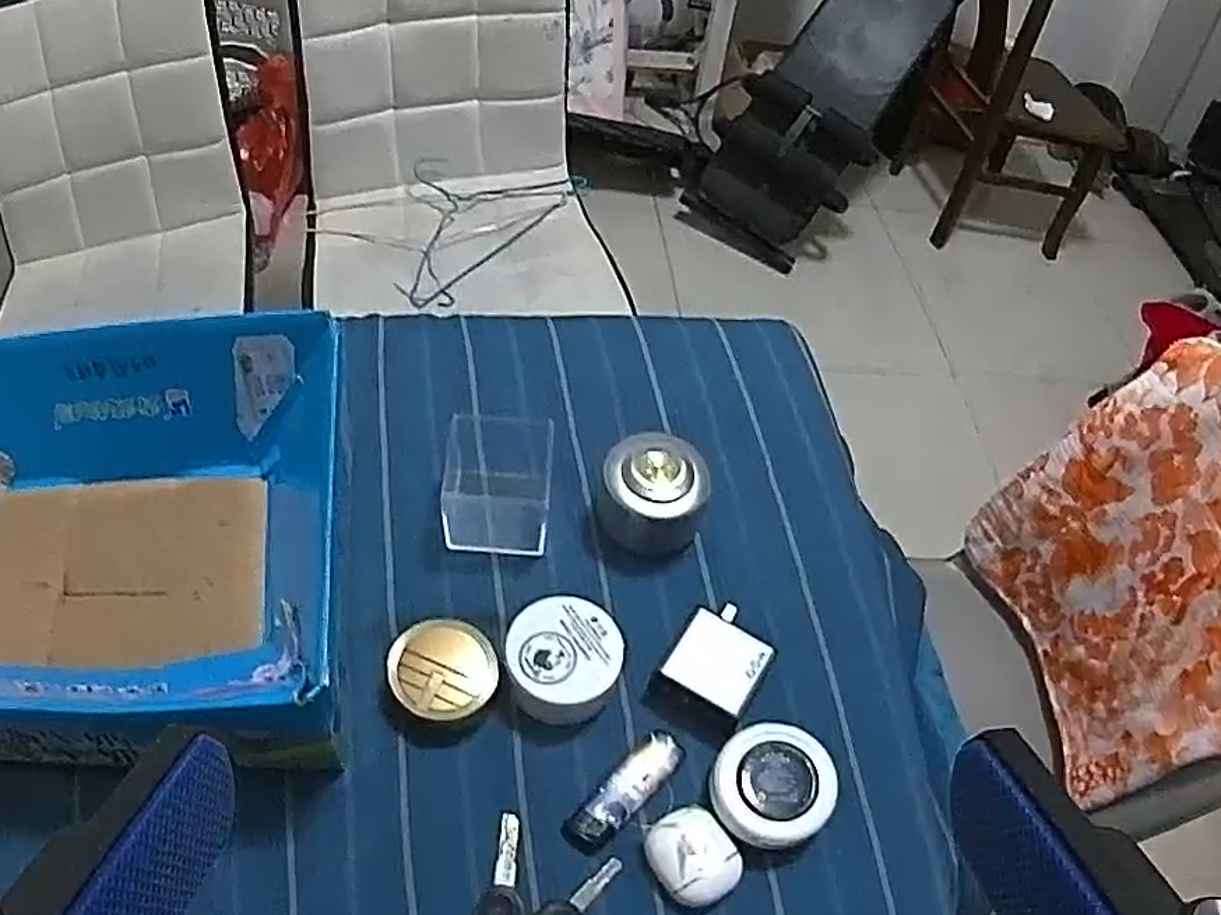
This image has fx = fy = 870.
Operator: What's the minimum gripper opening that fits around the white adapter?
Options: 53 mm | 17 mm | 30 mm
Robot: 53 mm
Operator: What's the minimum gripper opening that fits around the white round tin seen at (563, 660)?
Options: 66 mm | 31 mm | 15 mm
Robot: 66 mm
Operator: What's the minimum gripper opening that fits around the gold lid?
Options: 109 mm | 65 mm
Robot: 65 mm
Operator: Which is closer to the camera if you compare the white round tin seen at (563, 660) and the orange floral cloth?
Options: the white round tin | the orange floral cloth
Robot: the white round tin
Operator: Given the black-and-white round case seen at (776, 780) and the metal tin seen at (650, 492), return the one farther from the camera.
Options: the metal tin | the black-and-white round case
Robot: the metal tin
Operator: From the camera, how far is the gold lid?
Options: 1011 mm | 4699 mm | 469 mm | 2180 mm
Robot: 469 mm
Operator: How far from the camera would you say the small tube is?
Options: 459 mm | 943 mm
Robot: 459 mm
